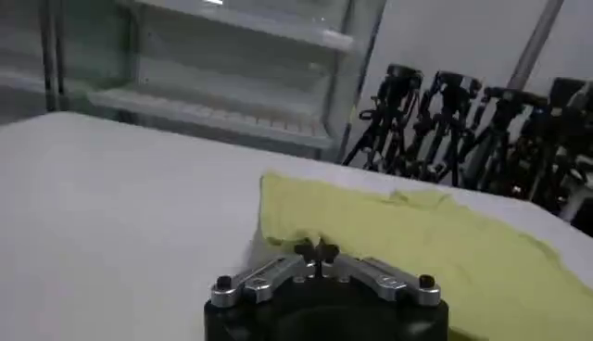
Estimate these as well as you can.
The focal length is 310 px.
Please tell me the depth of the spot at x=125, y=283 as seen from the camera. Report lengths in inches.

11.1 inches

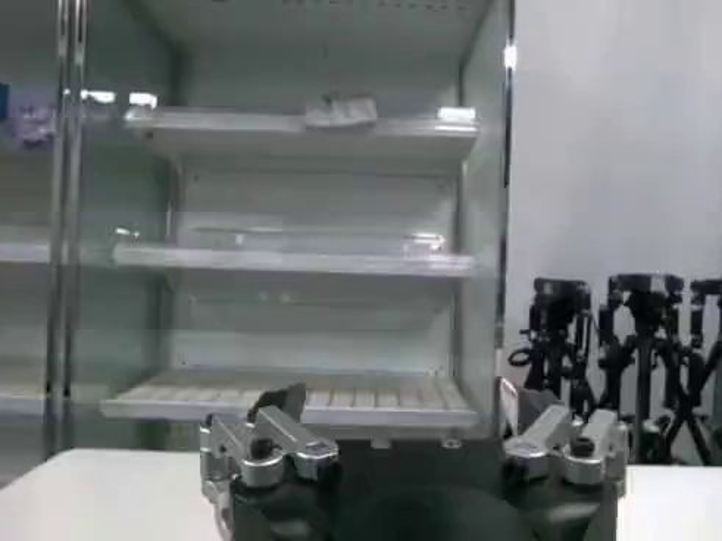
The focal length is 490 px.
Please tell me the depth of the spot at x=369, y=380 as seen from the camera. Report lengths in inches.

57.0 inches

